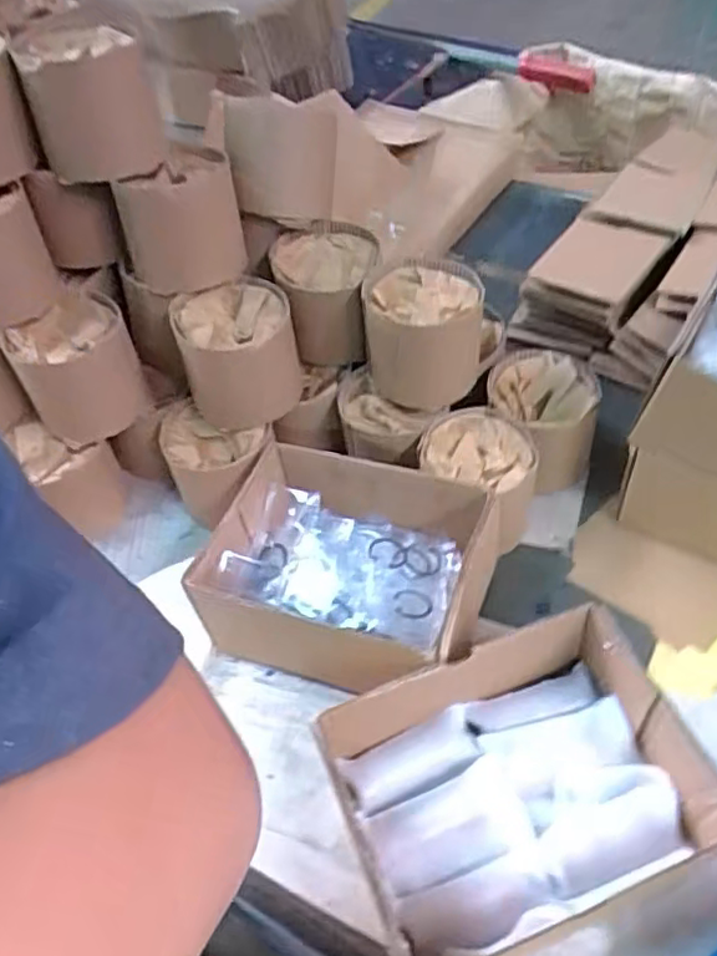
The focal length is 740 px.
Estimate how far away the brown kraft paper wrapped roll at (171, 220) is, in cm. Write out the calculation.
Edge pixels: (172, 143), (208, 288)
Physical span ≈ 12.1 cm
Span in pixels = sqrt((208 - 172)^2 + (288 - 143)^2) = 149 px
Distance = focal length * physical span / span in pixels = 740 * 12.1 / 149 = 60.1 cm
